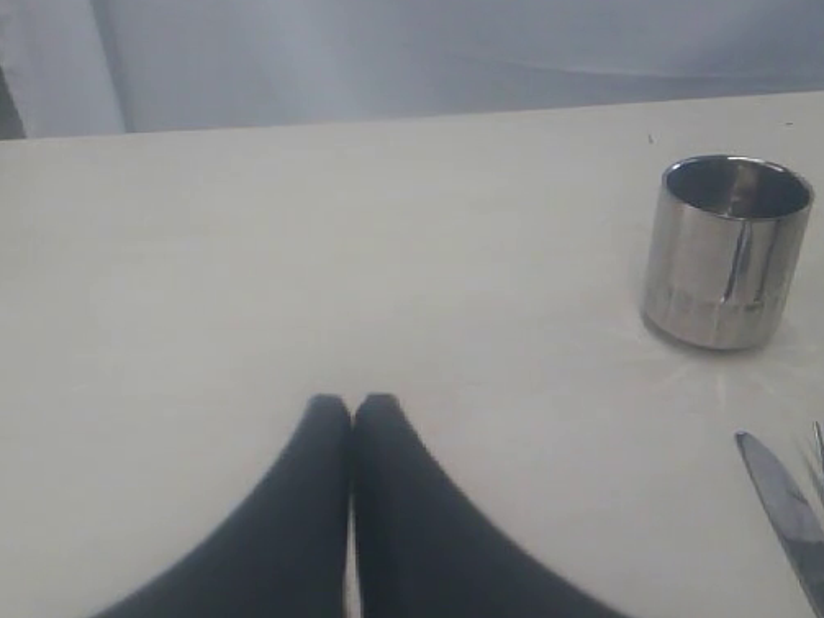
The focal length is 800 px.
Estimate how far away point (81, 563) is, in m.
0.330
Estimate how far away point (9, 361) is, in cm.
44.1
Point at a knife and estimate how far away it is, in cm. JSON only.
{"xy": [798, 531], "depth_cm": 31.5}
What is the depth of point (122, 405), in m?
0.405
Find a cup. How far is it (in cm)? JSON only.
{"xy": [741, 266], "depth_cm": 37.6}
